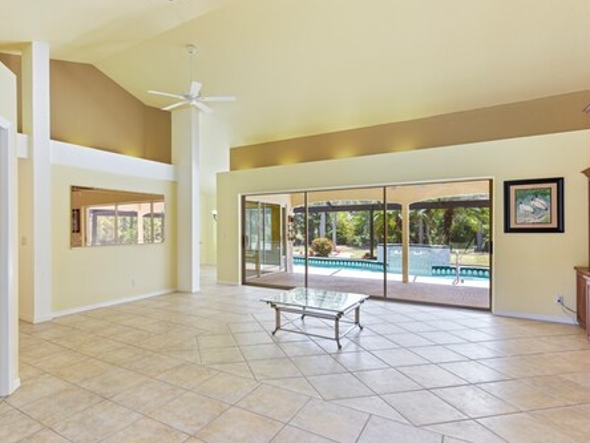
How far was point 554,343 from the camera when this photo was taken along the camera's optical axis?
4.37 meters

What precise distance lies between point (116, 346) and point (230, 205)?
4.79 metres

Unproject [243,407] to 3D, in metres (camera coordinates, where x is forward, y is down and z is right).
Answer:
(2.55, 1.40, -0.40)

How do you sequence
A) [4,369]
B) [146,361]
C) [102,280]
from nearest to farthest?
[4,369]
[146,361]
[102,280]

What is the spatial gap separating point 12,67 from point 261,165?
16.2ft

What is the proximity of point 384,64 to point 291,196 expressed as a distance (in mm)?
3870

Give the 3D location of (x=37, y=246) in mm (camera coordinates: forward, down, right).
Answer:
(4614, 363, -3706)

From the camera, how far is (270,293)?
23.5 feet

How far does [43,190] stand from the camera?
471cm

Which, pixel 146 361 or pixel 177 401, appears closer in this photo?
pixel 177 401

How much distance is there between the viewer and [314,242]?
9.26m

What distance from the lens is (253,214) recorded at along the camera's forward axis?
853cm

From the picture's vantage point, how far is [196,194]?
721cm

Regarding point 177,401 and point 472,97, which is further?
point 472,97

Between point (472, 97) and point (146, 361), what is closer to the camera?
point (146, 361)

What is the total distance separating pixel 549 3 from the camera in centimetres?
456

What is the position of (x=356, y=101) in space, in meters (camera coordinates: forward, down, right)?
(6.65, -2.15, 1.06)

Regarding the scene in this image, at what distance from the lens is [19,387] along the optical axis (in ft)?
8.72

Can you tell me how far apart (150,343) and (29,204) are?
279cm

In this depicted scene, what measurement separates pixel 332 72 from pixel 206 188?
23.4ft

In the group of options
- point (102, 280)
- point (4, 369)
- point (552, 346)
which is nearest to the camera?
point (4, 369)

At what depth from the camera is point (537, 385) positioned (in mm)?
3216

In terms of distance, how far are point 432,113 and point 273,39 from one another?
3.11m
